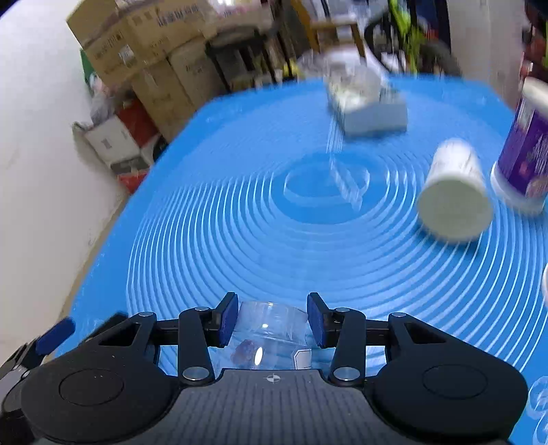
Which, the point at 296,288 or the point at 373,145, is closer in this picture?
the point at 296,288

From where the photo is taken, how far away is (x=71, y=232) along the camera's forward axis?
936 millimetres

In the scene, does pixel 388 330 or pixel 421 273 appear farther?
pixel 421 273

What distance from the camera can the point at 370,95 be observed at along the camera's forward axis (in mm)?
272

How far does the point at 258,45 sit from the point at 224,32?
115 mm

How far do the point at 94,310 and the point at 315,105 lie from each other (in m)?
0.476

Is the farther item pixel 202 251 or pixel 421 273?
pixel 202 251

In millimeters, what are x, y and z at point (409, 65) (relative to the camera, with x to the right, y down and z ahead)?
(526, -675, 714)

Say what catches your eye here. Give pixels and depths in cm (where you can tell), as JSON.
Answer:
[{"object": "purple canister", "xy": [527, 151]}, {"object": "tissue box", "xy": [363, 103], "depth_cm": 27.0}, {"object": "blue mat", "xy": [240, 240], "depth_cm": 26.7}, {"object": "clear plastic cup", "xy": [271, 329]}, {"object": "white paper cup", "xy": [452, 199], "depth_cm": 16.1}]

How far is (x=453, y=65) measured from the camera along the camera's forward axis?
0.397 meters

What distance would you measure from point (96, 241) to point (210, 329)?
1322 millimetres

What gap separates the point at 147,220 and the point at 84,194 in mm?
993

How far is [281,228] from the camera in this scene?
0.260m

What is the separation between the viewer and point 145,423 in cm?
3.6

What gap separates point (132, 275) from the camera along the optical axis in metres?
0.290

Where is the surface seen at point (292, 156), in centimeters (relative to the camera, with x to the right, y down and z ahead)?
(2.5, -11.2, 32.7)

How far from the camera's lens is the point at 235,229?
0.914ft

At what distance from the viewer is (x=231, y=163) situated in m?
0.362
